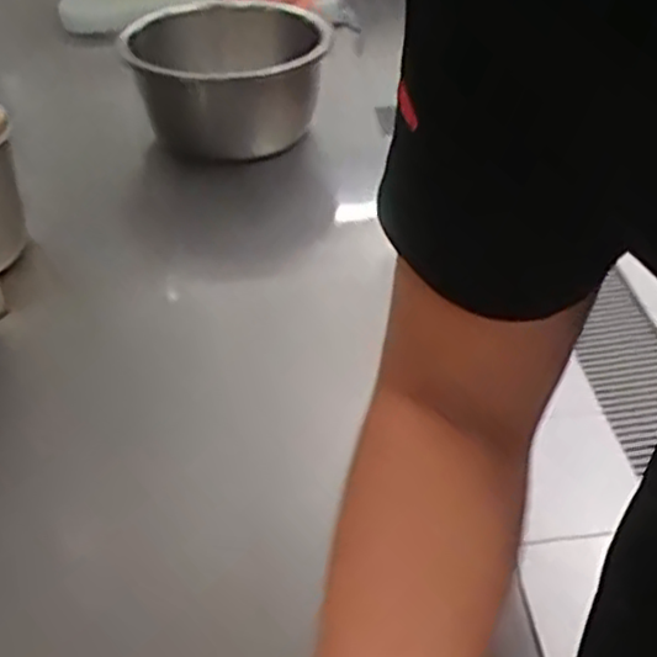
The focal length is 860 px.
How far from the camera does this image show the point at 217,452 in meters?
0.80

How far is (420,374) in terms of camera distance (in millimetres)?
391

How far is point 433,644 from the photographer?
336 mm

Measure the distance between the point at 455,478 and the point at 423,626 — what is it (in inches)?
2.50

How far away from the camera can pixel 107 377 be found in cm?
71.5

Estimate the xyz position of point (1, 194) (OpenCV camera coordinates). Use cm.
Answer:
(-24.2, -9.9, 64.5)

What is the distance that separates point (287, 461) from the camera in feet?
2.79

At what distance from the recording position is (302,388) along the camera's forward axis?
2.894 feet

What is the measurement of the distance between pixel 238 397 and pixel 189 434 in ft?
0.23

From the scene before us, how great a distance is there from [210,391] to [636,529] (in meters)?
0.40

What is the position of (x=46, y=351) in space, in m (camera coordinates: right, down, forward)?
(-0.217, 0.018, 0.664)

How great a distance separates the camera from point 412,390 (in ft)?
1.29

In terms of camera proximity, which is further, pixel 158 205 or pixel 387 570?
pixel 158 205

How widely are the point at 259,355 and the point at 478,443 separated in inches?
19.47

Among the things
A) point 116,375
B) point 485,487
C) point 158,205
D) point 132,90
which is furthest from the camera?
point 132,90

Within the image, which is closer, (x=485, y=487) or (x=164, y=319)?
(x=485, y=487)

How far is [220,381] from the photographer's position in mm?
811

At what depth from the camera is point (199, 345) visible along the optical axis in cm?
80.3

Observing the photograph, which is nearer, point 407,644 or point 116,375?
point 407,644

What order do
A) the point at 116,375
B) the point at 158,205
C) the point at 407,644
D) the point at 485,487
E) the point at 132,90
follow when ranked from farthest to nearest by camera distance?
the point at 132,90
the point at 158,205
the point at 116,375
the point at 485,487
the point at 407,644

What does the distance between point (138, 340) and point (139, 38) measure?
0.28 metres

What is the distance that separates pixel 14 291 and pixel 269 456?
0.30 metres

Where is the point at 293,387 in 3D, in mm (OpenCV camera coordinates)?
(-35, 61, 876)
